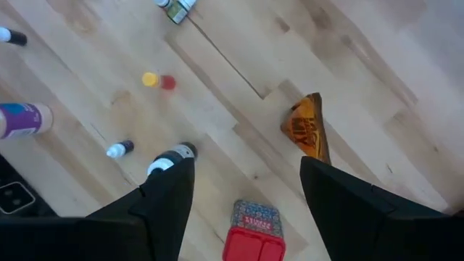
### Trading the positions of the purple-labelled jar and the amber packet at pixel [307, 127], which of them, the purple-labelled jar or the amber packet at pixel [307, 127], moves to the left?
The amber packet.

### Should the operator aim the camera further right or left to push the amber packet at pixel [307, 127] out of the frame sooner?
Left.

### Tallying items from right to left across the image, does the purple-labelled jar get tallied before the orange-capped red bottle at pixel [157, 80]?
No.

